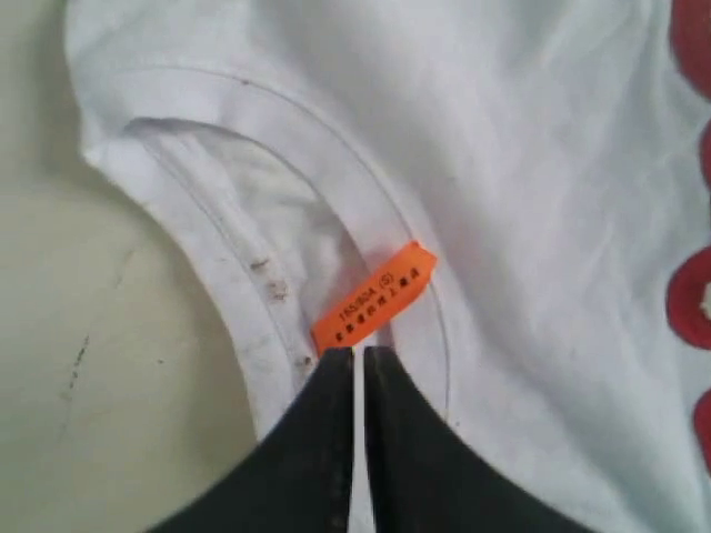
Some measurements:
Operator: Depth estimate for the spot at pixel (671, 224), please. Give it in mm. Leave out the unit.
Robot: 184
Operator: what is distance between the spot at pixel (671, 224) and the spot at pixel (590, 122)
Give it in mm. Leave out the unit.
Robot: 44
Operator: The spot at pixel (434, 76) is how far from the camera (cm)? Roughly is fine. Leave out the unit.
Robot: 18
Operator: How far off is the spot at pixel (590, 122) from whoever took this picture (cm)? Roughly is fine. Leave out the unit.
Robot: 18
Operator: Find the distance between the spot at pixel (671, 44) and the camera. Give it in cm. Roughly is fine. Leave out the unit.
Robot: 17
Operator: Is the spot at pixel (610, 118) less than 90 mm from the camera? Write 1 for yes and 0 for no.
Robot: 0
